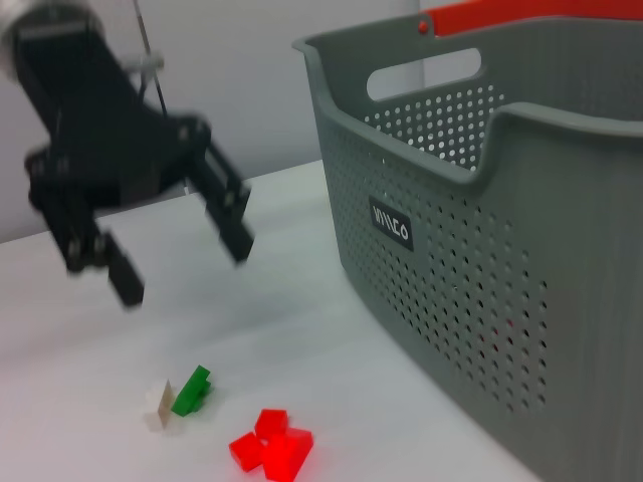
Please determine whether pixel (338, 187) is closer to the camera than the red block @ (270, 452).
No
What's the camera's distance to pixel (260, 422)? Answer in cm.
Approximately 37.3 cm.
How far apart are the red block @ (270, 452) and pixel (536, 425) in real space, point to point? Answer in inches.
They're about 5.7 in apart.
